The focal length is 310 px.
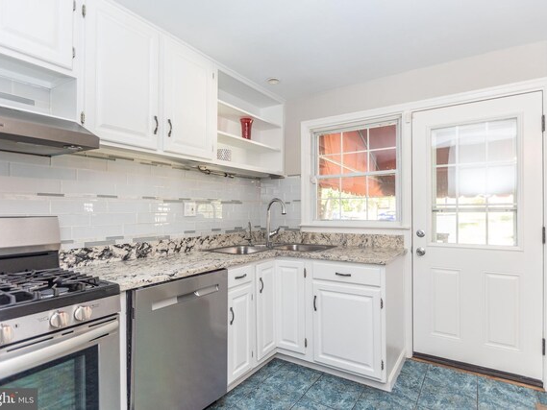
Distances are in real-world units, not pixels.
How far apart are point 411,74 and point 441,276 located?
5.34 ft

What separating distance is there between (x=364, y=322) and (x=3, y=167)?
7.20ft

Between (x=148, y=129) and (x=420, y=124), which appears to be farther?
(x=420, y=124)

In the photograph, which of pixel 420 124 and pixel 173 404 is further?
pixel 420 124

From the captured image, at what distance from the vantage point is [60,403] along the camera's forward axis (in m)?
1.17

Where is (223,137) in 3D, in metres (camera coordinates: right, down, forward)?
(-0.42, -0.57, 2.65)

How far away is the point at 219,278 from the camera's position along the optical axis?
1879 millimetres

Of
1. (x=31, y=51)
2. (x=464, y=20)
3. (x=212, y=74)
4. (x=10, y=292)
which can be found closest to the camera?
(x=10, y=292)

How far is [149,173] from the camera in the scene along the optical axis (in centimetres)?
219

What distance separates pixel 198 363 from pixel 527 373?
2.19 metres

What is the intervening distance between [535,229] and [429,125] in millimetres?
1030

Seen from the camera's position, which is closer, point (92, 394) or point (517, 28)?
point (92, 394)

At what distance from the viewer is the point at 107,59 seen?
65.4 inches

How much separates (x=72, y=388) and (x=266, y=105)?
2.72 metres

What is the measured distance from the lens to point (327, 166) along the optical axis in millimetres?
3069

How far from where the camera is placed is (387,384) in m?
2.05

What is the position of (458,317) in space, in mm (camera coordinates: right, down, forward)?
(1390, 846, 2341)

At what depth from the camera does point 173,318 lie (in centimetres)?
160

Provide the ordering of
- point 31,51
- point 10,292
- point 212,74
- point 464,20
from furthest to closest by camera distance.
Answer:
point 212,74, point 464,20, point 31,51, point 10,292

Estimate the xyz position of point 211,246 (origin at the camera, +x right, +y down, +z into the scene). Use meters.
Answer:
(-0.52, 0.35, 2.64)

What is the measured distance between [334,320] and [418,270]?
0.84 m

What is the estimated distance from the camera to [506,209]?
2208 millimetres

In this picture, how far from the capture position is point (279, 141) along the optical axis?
3181 mm
